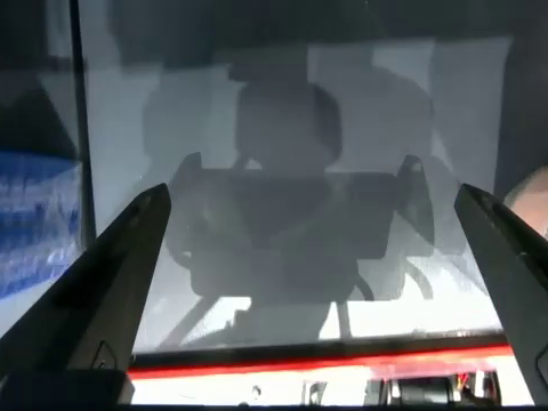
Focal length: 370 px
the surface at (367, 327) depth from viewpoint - 16.8 centimeters
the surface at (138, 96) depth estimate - 17.7 centimeters
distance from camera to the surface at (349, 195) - 17.1 centimeters
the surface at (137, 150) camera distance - 17.7 centimeters
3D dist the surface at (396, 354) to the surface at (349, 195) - 7.6 centimeters
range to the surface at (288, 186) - 17.3 centimeters
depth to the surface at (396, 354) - 16.8 centimeters
